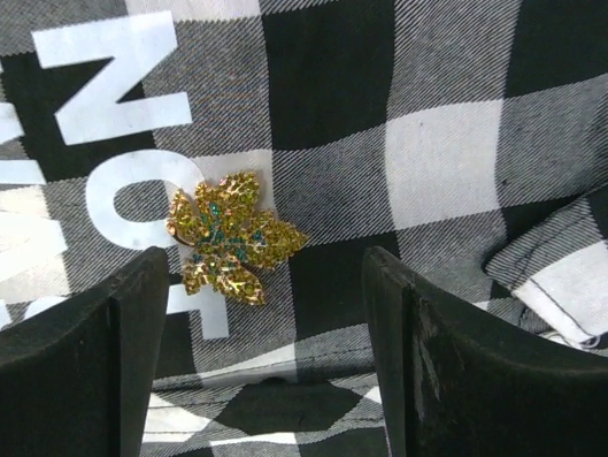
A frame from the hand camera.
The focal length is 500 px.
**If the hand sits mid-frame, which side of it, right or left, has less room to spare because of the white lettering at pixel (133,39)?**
left

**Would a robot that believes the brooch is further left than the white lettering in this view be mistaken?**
yes

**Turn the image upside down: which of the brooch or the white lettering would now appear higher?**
the brooch

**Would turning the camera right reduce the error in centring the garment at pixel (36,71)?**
no

